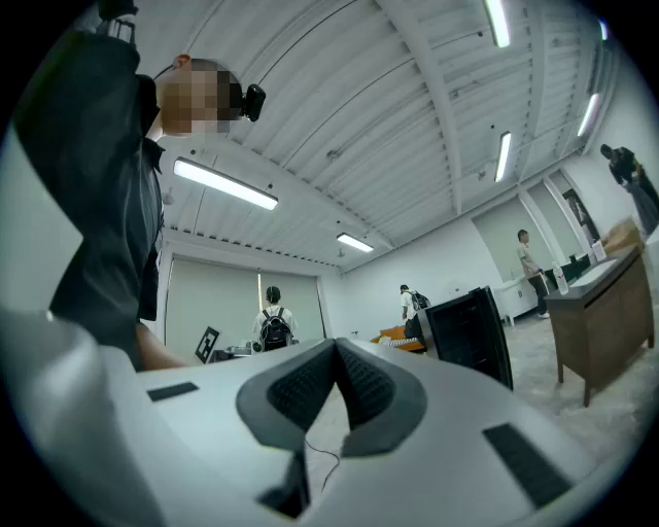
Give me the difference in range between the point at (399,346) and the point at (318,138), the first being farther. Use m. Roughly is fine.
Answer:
1.6
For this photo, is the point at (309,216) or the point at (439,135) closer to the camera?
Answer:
point at (439,135)
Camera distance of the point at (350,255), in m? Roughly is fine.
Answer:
4.5
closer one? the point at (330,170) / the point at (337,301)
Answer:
point at (330,170)
